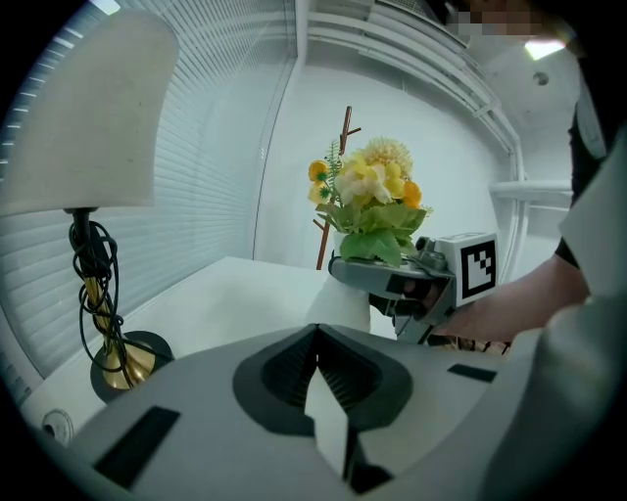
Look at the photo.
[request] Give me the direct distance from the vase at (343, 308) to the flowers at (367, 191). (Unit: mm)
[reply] 142
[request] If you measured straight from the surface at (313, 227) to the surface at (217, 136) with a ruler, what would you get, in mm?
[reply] 974
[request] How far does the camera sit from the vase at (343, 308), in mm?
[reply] 180
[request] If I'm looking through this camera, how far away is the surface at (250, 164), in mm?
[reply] 726
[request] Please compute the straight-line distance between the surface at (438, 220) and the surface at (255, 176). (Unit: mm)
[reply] 1810
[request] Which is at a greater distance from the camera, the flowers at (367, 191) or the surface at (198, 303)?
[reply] surface at (198, 303)
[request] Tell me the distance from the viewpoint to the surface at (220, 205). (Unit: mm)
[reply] 551
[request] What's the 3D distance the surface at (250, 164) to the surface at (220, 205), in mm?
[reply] 345
